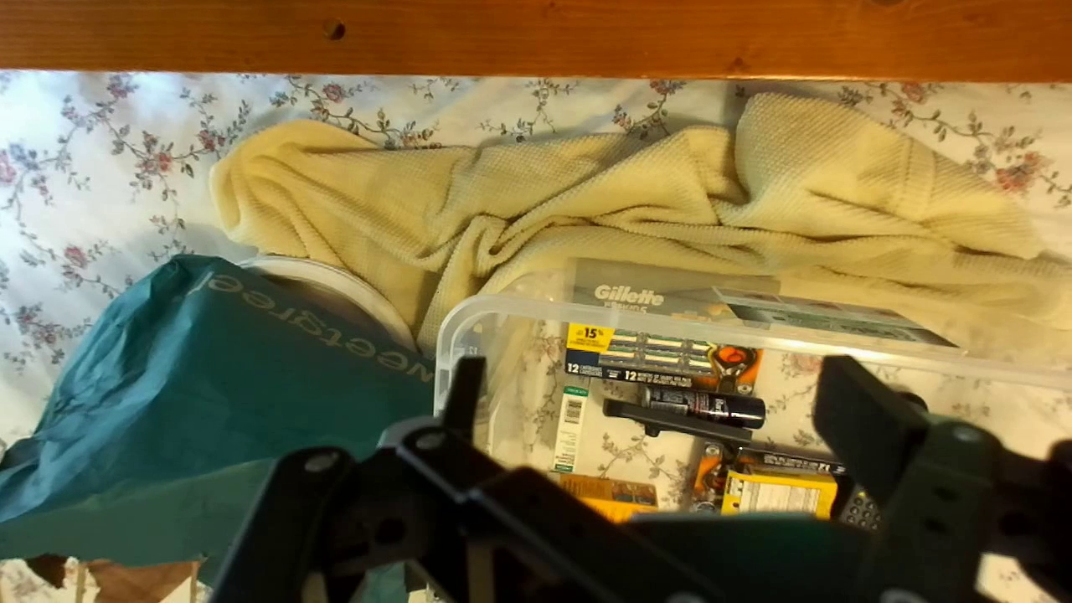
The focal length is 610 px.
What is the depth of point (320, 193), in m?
0.61
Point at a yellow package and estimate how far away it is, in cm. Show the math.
Position in the image: (765, 491)
Edge pixels: (725, 489), (836, 494)
Span in the image = √((836 - 725)² + (494 - 489)²) = 111 px
Real span ≈ 11.7 cm
Distance = focal length × real span / span in the image = 610 × 11.7 / 111 = 64.3 cm
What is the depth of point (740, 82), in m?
0.55
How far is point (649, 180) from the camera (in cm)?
55.2
